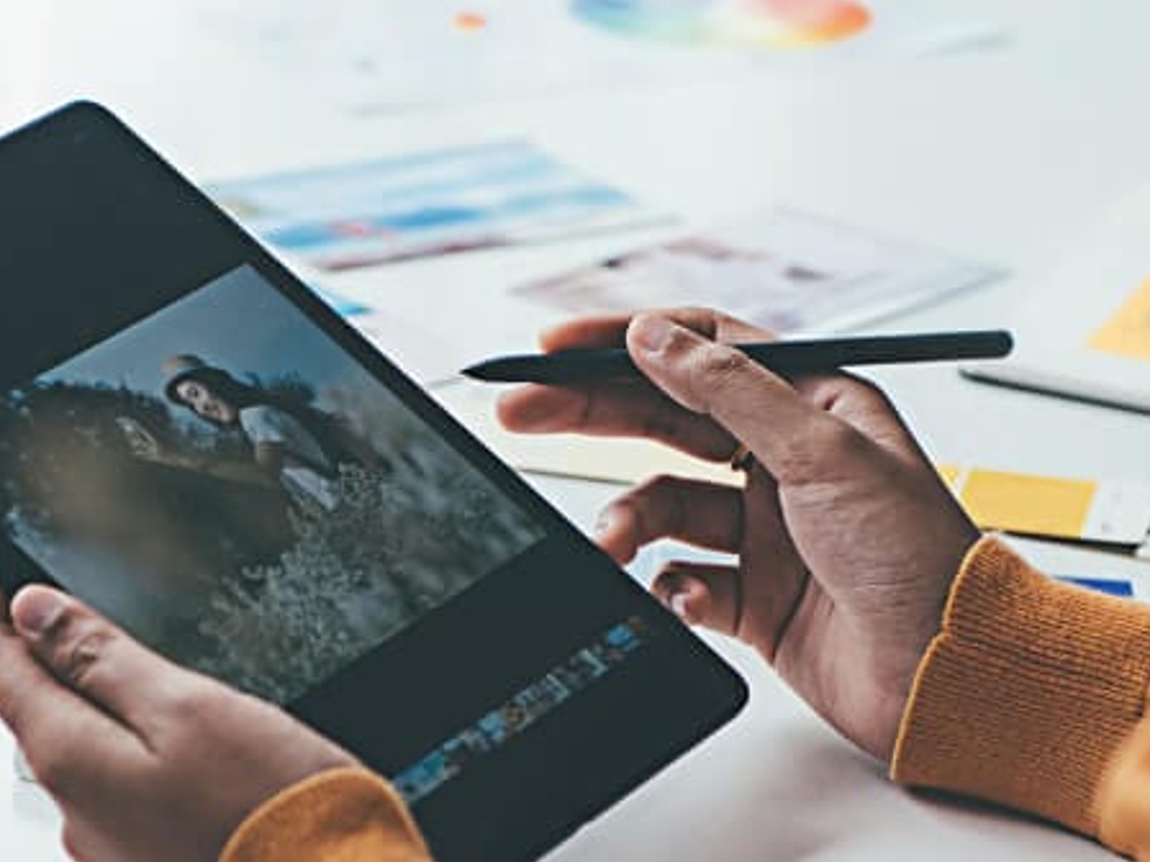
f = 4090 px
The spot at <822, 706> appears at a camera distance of 104.8 centimeters.
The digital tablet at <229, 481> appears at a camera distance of 97.4 centimeters.
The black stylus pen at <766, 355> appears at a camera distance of 106.9 centimeters.
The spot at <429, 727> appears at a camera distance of 95.9 centimeters.
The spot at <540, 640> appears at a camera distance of 98.7 centimeters.
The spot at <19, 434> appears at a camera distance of 95.1 centimeters.
